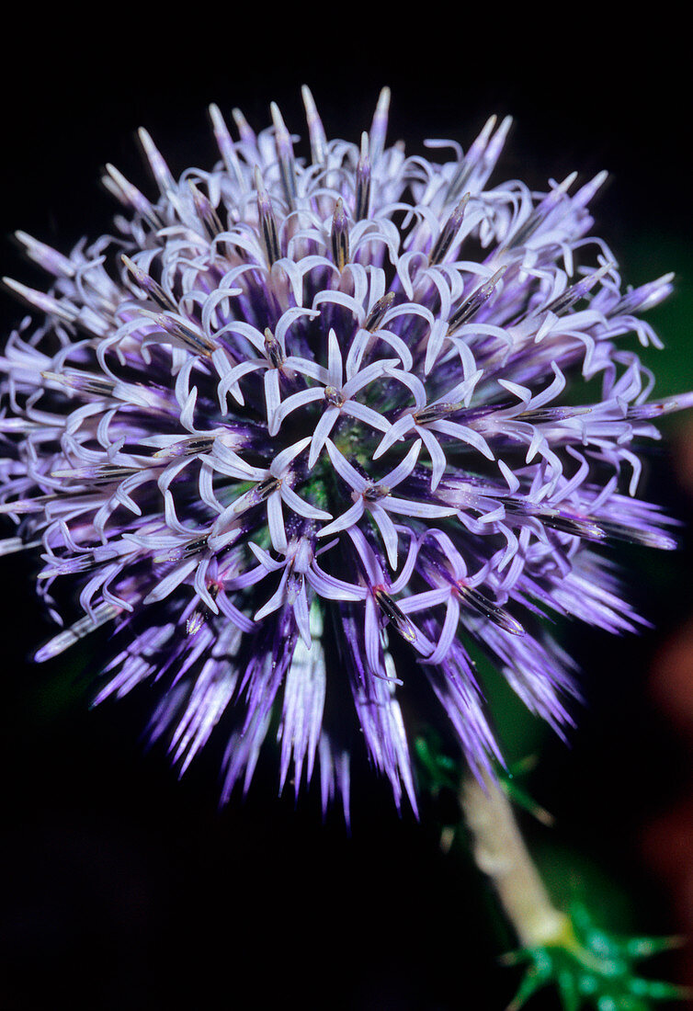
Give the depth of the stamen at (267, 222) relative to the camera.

about 5.4 centimetres

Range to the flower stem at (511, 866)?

about 6.2 centimetres

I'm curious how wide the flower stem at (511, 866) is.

about 0.4 centimetres

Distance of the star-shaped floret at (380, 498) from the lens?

about 4.7 centimetres

